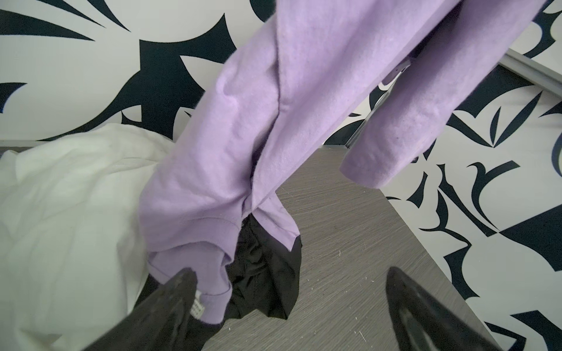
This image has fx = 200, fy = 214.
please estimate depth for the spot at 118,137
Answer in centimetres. 26.1 centimetres
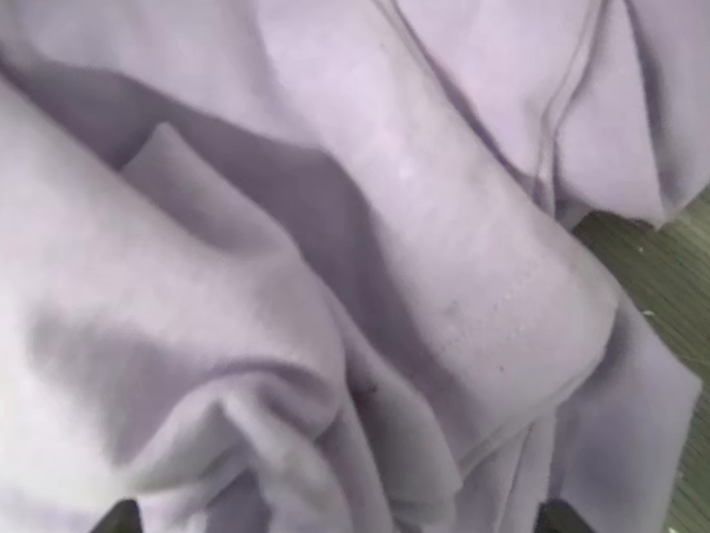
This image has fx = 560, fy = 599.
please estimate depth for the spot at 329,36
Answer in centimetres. 11.4 centimetres
